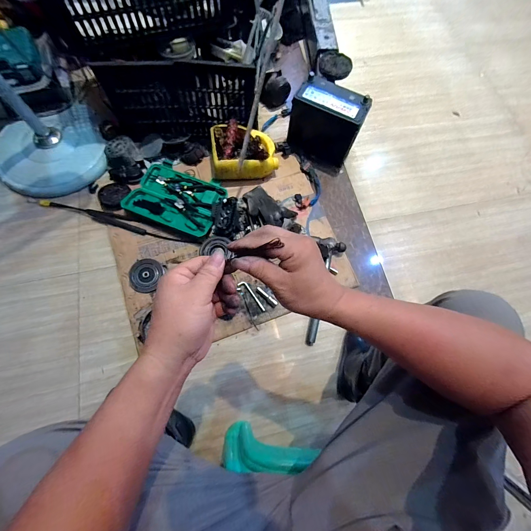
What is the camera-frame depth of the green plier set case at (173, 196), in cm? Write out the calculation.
Opposite edges: (127, 195), (211, 230)
True span across the line of sight: about 30.1 cm
Span in the image = sqrt((211 - 127)^2 + (230 - 195)^2) = 91 px
Focal length: about 260 px
Depth = focal length * true span / span in the image = 260 * 30.1 / 91 = 86.0 cm
